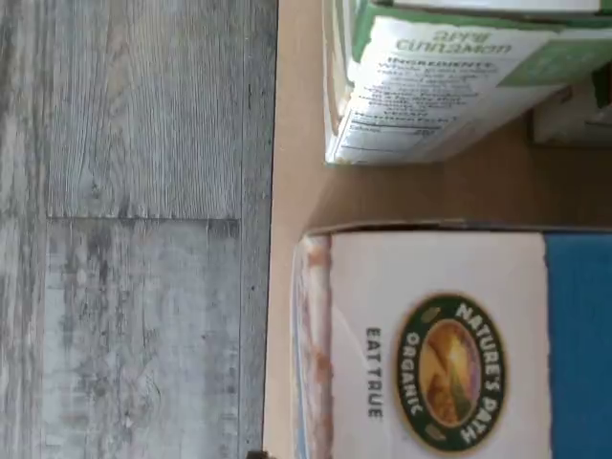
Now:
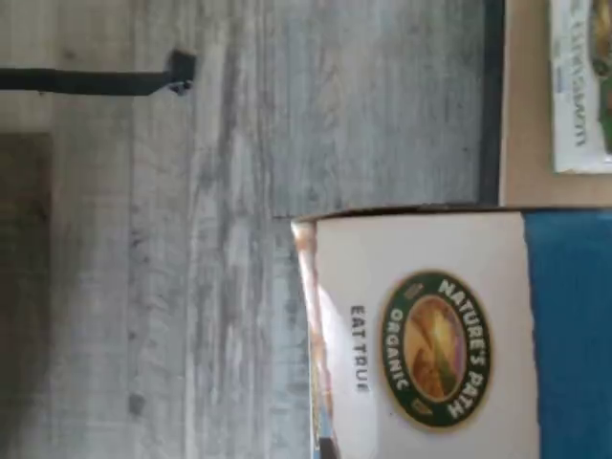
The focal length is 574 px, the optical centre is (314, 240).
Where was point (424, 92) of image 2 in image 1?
[225, 75]
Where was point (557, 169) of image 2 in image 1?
[327, 160]
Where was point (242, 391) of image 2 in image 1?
[7, 423]
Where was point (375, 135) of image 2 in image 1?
[169, 123]
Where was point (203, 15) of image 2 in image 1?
out of view
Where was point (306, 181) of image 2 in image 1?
[88, 175]
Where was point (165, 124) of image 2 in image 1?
out of view
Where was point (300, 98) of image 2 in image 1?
[83, 79]
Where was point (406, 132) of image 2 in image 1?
[205, 121]
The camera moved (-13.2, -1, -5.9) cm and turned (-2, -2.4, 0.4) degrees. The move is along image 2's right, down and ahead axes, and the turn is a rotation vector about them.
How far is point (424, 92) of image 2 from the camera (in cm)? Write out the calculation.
Match in image 1: (225, 75)
Lens distortion: small
Without the rotation = (225, 75) rotated by (2, 2.4, -0.4) degrees = (247, 55)
Parallax in x = 247 - 424 = -177 px
Pixels from centre = 247 - 314 = -67 px
Depth = (focal length * move right - pixels from centre * move ahead) / parallax = (574 * (-13.2) - (-67) * (-5.9)) / (-177) = (-7576.8 - 395.3) / (-177) = -7972.1 / (-177) = 45.0 cm
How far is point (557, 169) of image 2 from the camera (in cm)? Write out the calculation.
Match in image 1: (327, 160)
Lens distortion: small
Without the rotation = (327, 160) rotated by (2, 2.4, -0.4) degrees = (351, 139)
Parallax in x = 351 - 557 = -206 px
Pixels from centre = 351 - 314 = 37 px
Depth = (focal length * move right - pixels from centre * move ahead) / parallax = (574 * (-13.2) - 37 * (-5.9)) / (-206) = (-7576.8 - (-218.3)) / (-206) = -7358.5 / (-206) = 35.7 cm
